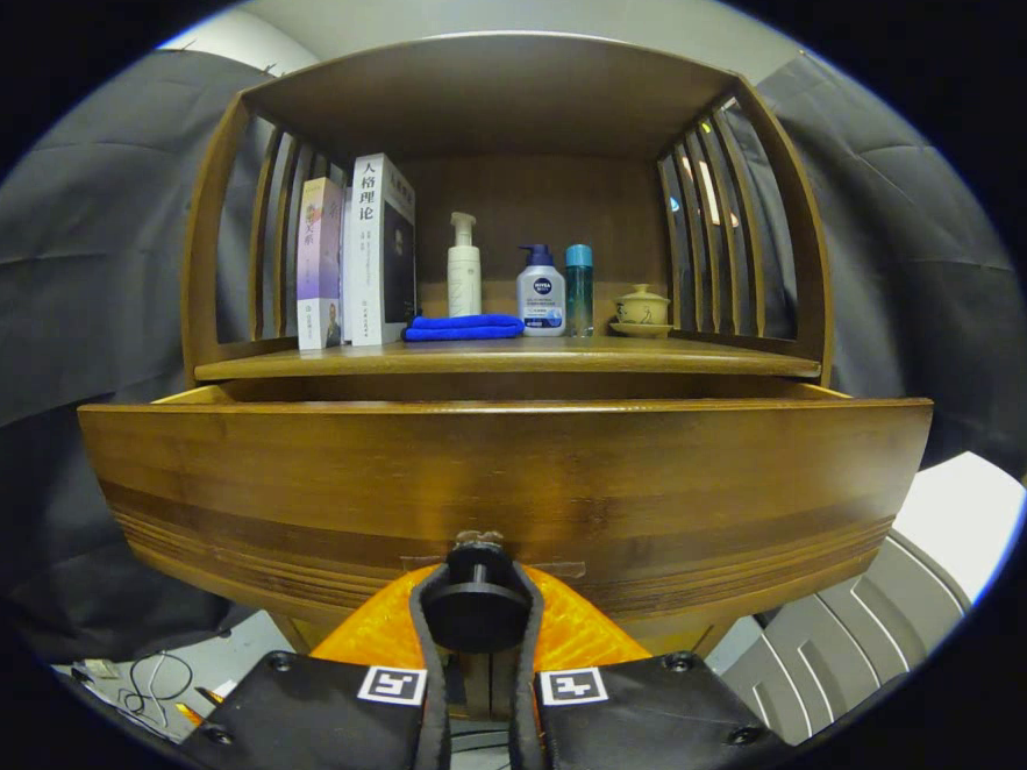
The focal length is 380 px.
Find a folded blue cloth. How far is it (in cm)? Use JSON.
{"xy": [465, 327], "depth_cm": 41.6}
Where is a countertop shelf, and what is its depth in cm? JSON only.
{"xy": [548, 358], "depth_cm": 23.8}
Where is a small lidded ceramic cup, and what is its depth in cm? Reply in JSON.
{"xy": [642, 308], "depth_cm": 45.1}
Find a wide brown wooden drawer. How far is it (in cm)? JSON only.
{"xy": [501, 485], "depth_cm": 13.8}
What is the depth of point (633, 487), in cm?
13.6
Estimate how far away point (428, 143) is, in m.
0.436
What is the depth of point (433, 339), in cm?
41.1
